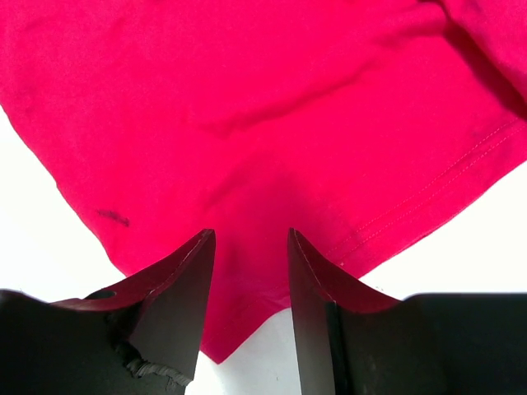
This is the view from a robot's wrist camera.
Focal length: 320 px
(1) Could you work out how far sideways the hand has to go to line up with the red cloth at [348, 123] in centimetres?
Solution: 5.4 cm right
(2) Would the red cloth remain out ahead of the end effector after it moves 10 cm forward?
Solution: no
